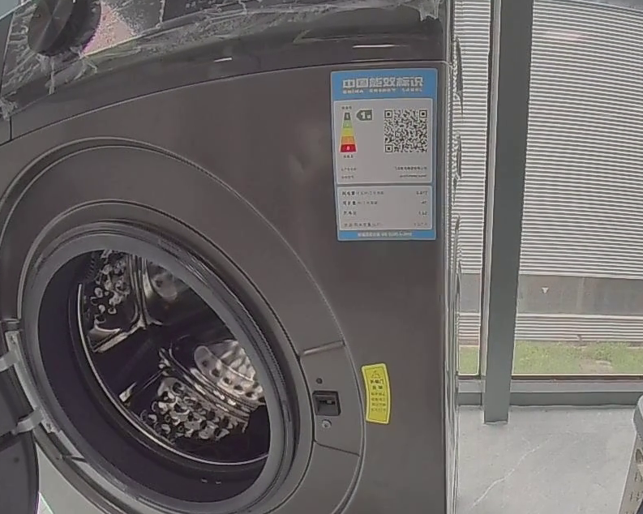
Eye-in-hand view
1. Measure how much further back the point at (x=593, y=148) is relative to the point at (x=386, y=424). [centimetres] A rough figure will do.
By about 57 centimeters.
2. Tell me if the point at (x=281, y=100) is beyond 18 centimeters from the camera. True or false?
True.
3. I'd like the distance from the camera to the point at (x=554, y=301). [centimetres] A rough figure will do.
It's about 101 centimeters away.
4. Is it the case that the point at (x=527, y=182) is closer to the camera than the point at (x=519, y=133)? True or false?
False.
5. Distance from camera to the point at (x=223, y=486): does it exceed 70 centimeters? True or false?
False.
